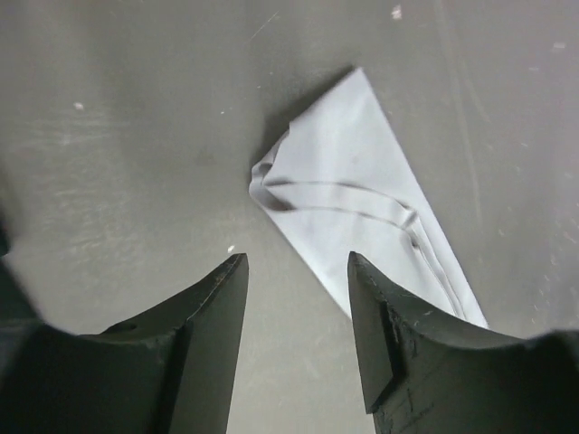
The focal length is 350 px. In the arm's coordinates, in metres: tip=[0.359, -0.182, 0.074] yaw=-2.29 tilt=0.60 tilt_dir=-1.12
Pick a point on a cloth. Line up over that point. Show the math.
Cloth: at (336, 185)
Going straight down, the gripper lands at: (269, 216)
Offset right in the image ≈ 0.041 m
Offset up in the image ≈ 0.016 m
Image right, in the arm's axes = (cos(yaw), sin(yaw)) = (cos(-2.29), sin(-2.29)) = (-0.659, -0.752)
Image up, in the arm's axes = (-sin(yaw), cos(yaw)) = (0.752, -0.659)
Move = offset right × image right + offset up × image up = 0.041 × (-0.659, -0.752) + 0.016 × (0.752, -0.659) = (-0.015, -0.041) m
New position = tip + move = (0.359, -0.182) + (-0.015, -0.041) = (0.344, -0.223) m
Distance to move = √((-0.015)² + (-0.041)²) = 0.044 m
Lined up already (within 0.02 m)? 0.044 ≥ 0.02, so no
